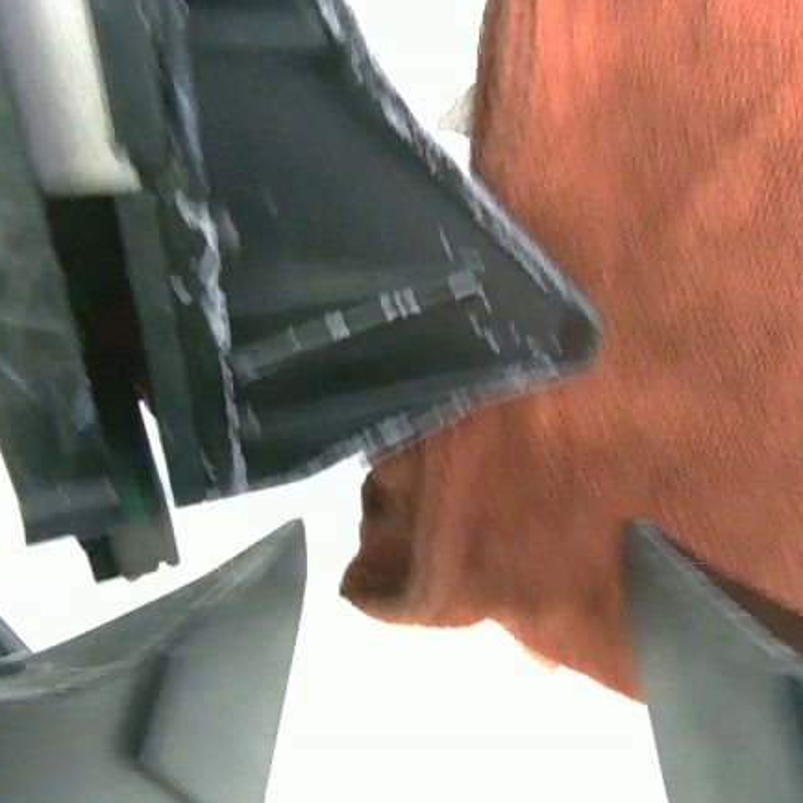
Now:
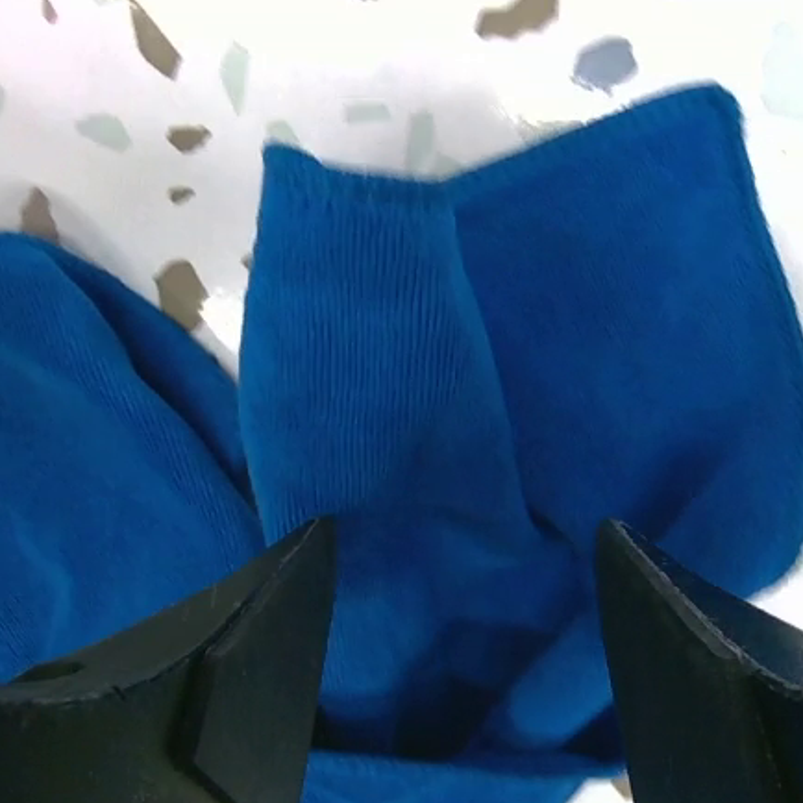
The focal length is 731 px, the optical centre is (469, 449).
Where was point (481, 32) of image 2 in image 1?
out of view
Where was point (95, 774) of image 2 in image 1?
on the gripper
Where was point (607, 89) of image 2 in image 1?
out of view
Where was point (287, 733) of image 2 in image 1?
on the gripper
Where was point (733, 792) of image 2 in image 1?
on the gripper
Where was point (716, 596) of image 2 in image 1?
on the gripper
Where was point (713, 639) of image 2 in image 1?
on the gripper
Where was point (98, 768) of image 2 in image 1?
on the gripper
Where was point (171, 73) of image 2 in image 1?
out of view
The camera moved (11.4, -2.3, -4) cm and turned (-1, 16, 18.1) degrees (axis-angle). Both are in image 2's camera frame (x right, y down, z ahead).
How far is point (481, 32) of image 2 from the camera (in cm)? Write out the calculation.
Match in image 1: out of view, so can't triangulate
Depth by eye ~ 16.3 cm
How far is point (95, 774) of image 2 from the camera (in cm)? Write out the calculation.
Match in image 1: it moves with the camera, so can't triangulate
Depth by eye ~ 5.5 cm
